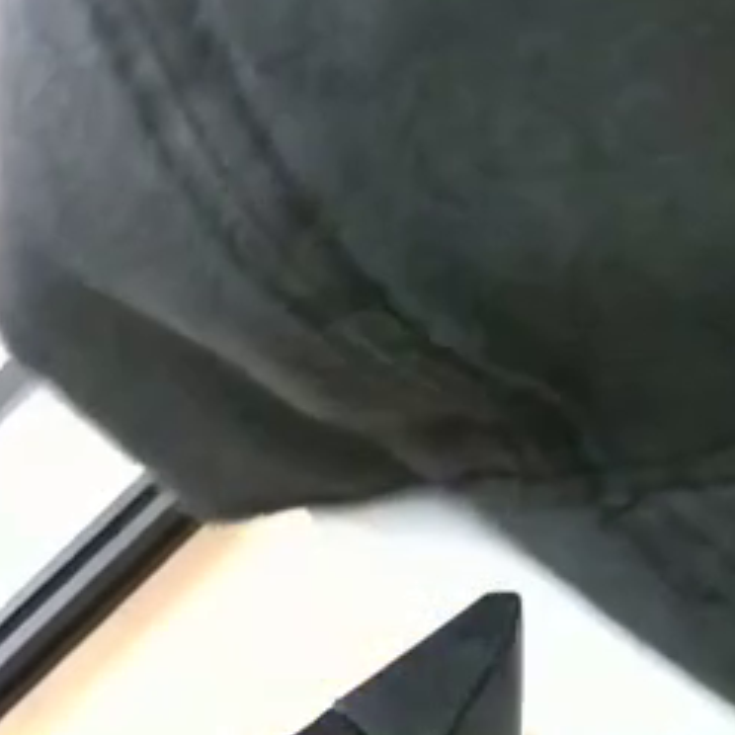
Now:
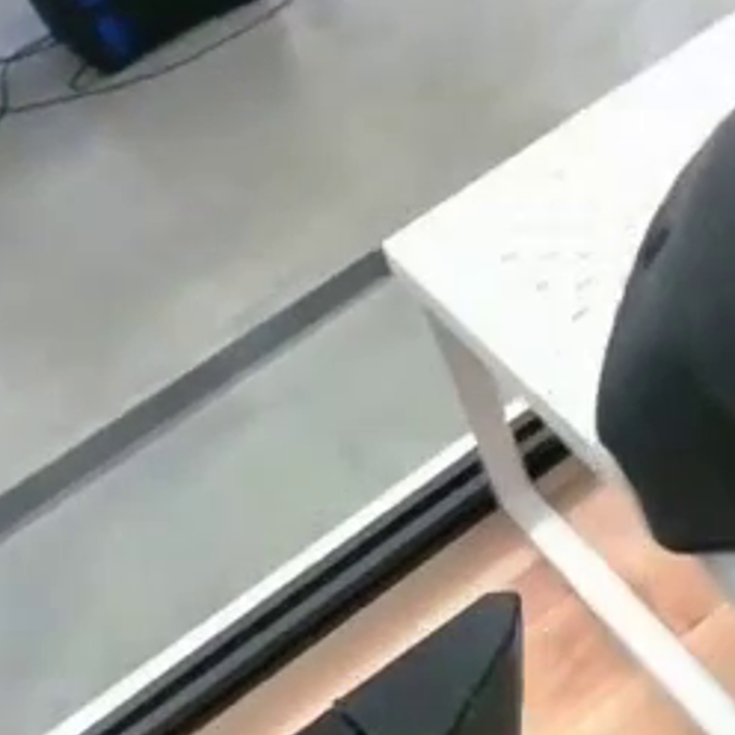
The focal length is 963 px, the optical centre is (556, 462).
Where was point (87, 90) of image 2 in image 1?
out of view
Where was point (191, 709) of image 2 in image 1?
out of view
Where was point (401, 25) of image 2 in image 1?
out of view
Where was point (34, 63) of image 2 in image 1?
out of view
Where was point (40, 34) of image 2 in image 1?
out of view
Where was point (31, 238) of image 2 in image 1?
out of view
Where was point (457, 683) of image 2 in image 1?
on the gripper
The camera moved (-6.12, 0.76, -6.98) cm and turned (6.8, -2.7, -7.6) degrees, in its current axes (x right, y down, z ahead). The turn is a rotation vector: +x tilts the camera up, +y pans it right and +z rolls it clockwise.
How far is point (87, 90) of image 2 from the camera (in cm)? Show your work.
Same point in image 1: out of view, so can't triangulate
Estimated depth ≈ 217.5 cm
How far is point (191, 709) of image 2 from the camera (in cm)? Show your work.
Same point in image 1: out of view, so can't triangulate
Estimated depth ≈ 37.4 cm
